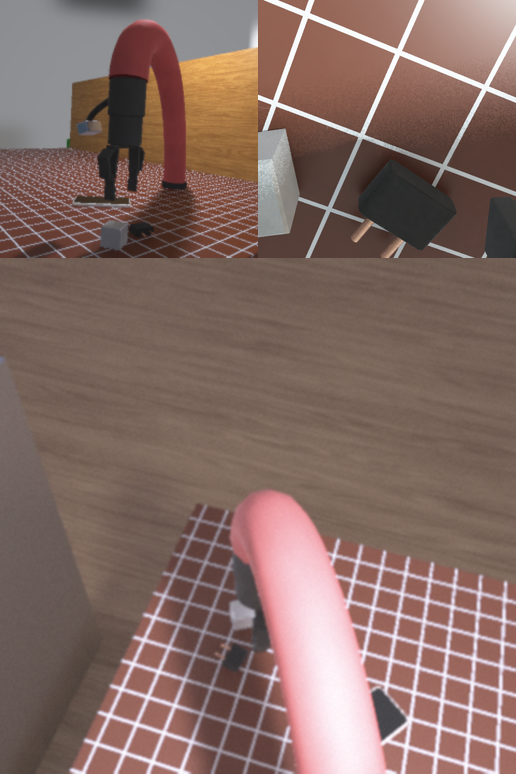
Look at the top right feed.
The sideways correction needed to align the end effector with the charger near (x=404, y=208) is 2.3 cm to the right.
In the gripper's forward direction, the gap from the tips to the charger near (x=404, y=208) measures 5.8 cm.
